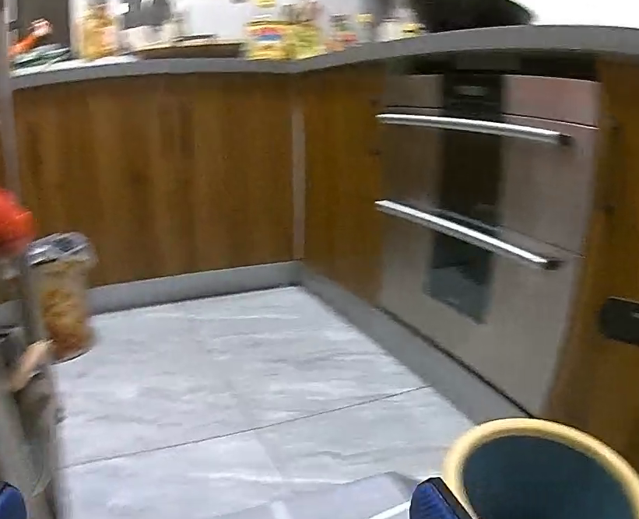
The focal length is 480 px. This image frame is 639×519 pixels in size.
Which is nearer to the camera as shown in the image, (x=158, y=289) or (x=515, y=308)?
(x=515, y=308)

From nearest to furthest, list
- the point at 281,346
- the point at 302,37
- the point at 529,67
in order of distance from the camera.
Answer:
the point at 529,67, the point at 281,346, the point at 302,37

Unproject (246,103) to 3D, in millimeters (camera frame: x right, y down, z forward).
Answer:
(-213, -507, 1483)

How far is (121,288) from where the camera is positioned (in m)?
1.44

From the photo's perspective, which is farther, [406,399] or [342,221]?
[342,221]

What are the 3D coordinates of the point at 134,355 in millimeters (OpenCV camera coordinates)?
(-488, 250, 1182)

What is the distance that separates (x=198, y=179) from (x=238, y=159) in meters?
0.15

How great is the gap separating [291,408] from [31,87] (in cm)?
114.3

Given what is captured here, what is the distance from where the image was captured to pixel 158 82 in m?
1.33

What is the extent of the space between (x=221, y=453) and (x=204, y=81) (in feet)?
3.61

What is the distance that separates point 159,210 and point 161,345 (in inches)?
17.50

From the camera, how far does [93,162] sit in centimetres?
130.1

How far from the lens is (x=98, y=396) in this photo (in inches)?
38.75

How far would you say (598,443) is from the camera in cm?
49.5

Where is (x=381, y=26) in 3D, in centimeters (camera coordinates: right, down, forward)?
(29.8, -96.9, 181.5)

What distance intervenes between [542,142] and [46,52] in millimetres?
1829

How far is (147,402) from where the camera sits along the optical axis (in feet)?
3.21

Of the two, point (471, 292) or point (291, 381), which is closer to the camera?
point (471, 292)

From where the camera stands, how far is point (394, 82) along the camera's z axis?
110.9cm

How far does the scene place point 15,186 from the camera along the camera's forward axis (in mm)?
737

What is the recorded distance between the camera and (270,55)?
69.21 inches

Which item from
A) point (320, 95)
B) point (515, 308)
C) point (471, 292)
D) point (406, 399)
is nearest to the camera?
point (515, 308)

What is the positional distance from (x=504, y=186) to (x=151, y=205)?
1031 millimetres
